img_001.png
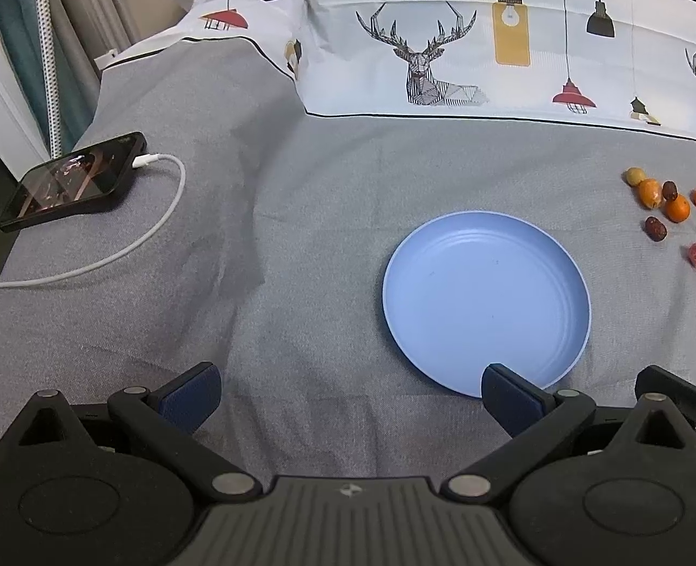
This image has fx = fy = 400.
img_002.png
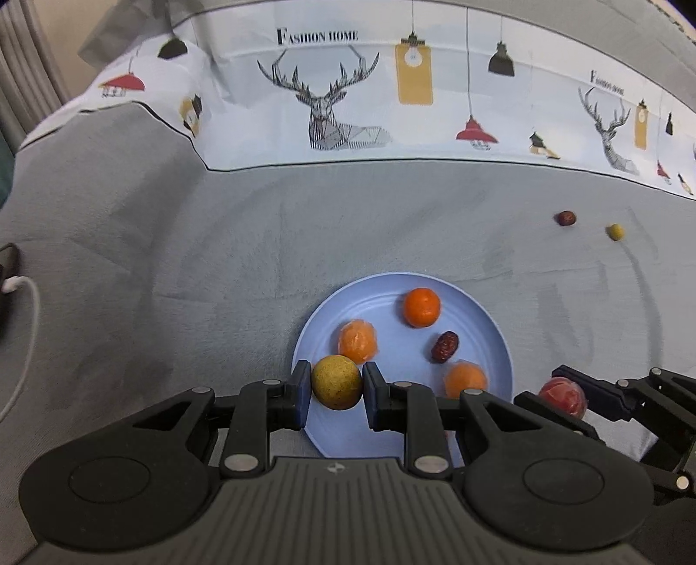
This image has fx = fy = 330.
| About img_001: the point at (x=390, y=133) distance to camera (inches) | 20.2 |
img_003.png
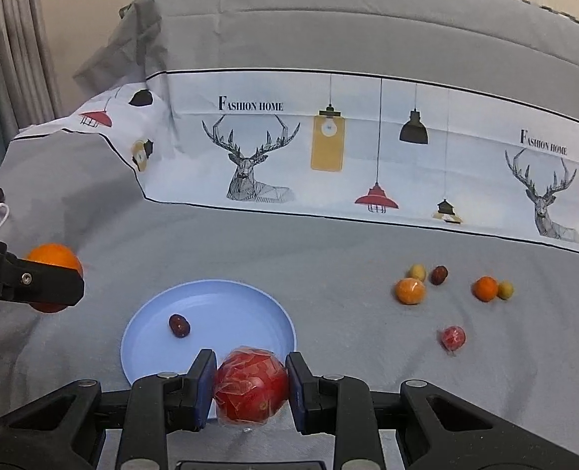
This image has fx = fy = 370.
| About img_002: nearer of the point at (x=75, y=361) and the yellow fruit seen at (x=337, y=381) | yellow fruit seen at (x=337, y=381) |
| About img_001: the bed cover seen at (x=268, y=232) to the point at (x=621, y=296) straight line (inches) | 15.1 |
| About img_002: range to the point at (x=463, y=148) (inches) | 17.8 |
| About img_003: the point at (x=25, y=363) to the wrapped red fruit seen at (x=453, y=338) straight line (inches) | 20.9 |
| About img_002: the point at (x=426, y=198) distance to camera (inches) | 15.6 |
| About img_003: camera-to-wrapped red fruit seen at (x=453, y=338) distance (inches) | 16.3 |
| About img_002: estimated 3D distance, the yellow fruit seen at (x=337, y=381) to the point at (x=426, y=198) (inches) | 12.9 |
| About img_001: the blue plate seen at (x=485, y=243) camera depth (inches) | 15.7 |
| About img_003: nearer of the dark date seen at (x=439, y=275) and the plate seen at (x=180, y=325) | plate |
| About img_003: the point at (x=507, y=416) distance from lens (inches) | 13.2 |
